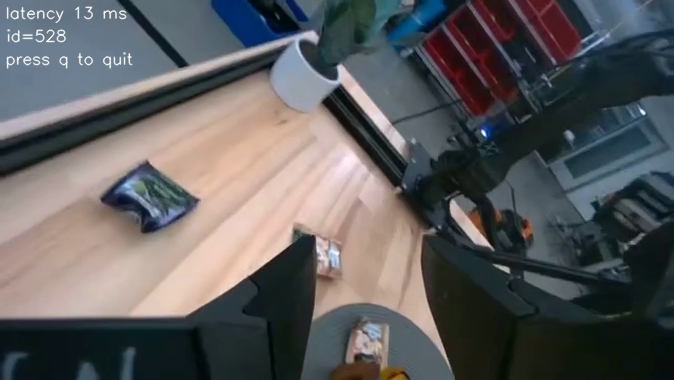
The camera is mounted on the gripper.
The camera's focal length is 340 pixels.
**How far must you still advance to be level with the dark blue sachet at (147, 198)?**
Roughly 187 millimetres.

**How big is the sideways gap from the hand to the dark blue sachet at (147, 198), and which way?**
Left by 183 millimetres.

